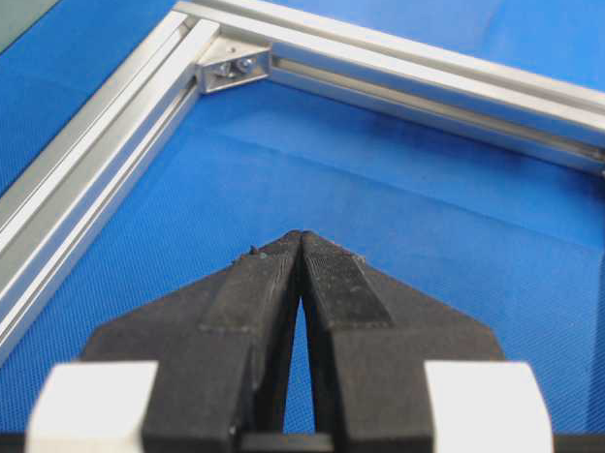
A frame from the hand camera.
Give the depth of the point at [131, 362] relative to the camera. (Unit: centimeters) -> It's 6.9 cm away.
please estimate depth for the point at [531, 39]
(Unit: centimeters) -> Roughly 35.6 cm.
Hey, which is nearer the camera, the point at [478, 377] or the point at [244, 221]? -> That's the point at [478, 377].
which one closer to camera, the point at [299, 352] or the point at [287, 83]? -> Closer: the point at [299, 352]
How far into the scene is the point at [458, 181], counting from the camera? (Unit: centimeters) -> The camera is 28.2 cm from the point at [458, 181].
